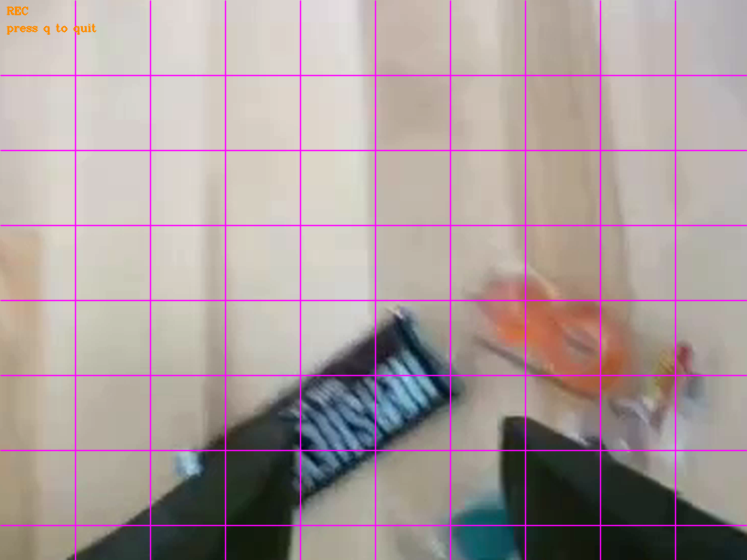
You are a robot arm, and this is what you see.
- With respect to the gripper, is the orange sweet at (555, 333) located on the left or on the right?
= right
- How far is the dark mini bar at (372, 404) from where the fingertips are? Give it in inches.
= 2.5
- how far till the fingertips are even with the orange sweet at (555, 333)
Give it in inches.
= 3.2
